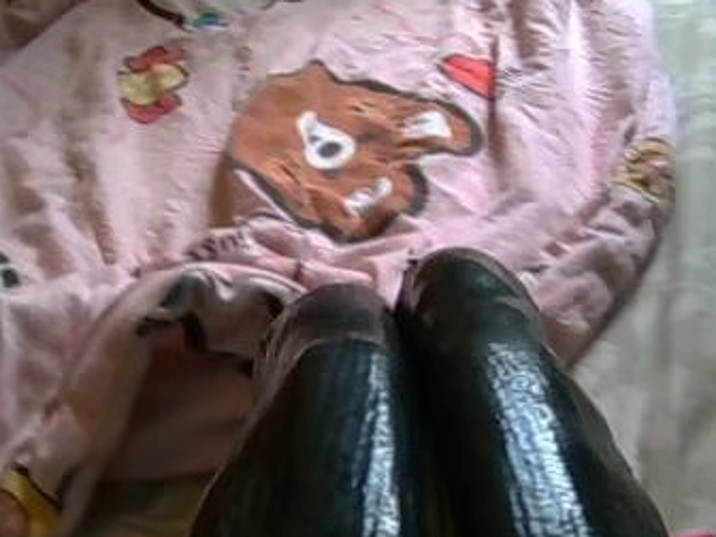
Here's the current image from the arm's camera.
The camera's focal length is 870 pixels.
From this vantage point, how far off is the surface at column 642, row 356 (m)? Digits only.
0.465

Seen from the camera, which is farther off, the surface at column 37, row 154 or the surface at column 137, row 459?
surface at column 37, row 154

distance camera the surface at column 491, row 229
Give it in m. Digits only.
0.531

